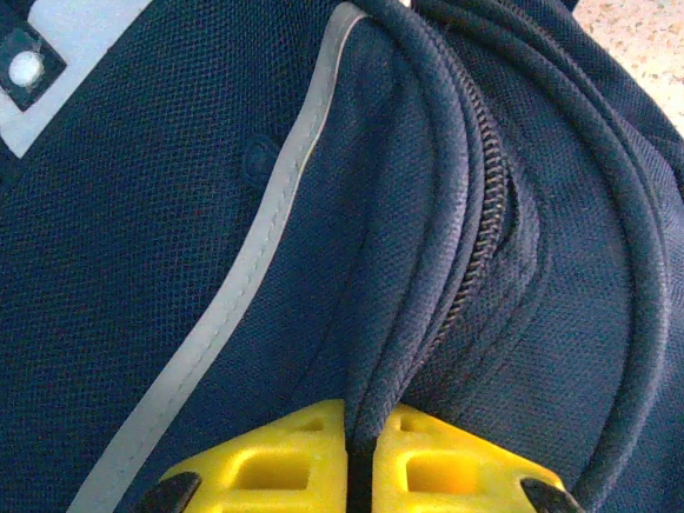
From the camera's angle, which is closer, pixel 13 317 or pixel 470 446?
pixel 470 446

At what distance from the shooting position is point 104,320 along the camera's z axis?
13.0 cm

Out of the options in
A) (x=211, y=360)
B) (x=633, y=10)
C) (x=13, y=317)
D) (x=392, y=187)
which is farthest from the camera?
(x=633, y=10)

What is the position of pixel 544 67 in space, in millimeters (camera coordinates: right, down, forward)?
(50, -47, 111)

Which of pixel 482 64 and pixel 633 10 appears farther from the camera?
pixel 633 10

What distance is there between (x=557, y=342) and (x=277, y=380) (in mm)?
63

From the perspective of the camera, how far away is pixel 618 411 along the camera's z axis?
0.313ft

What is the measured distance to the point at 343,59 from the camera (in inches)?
4.22

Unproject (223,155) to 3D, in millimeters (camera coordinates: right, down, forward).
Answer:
(-32, -27, 126)

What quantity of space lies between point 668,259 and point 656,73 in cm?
13.4

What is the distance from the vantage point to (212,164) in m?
0.126

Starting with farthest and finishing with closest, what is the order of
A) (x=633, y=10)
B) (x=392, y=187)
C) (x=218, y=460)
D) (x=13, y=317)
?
(x=633, y=10)
(x=13, y=317)
(x=392, y=187)
(x=218, y=460)

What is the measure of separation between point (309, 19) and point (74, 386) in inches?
4.66

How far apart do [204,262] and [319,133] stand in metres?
0.045

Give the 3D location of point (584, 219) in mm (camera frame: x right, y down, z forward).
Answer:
(56, -9, 103)

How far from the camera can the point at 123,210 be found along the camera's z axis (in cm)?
13.2

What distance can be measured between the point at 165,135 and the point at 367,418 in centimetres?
9.8

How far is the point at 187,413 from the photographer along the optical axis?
112mm

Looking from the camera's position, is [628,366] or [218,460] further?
[628,366]

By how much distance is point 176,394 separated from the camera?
0.114m

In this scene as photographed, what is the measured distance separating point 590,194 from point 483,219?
35 millimetres

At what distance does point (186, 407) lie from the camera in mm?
113

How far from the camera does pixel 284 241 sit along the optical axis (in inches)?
4.47
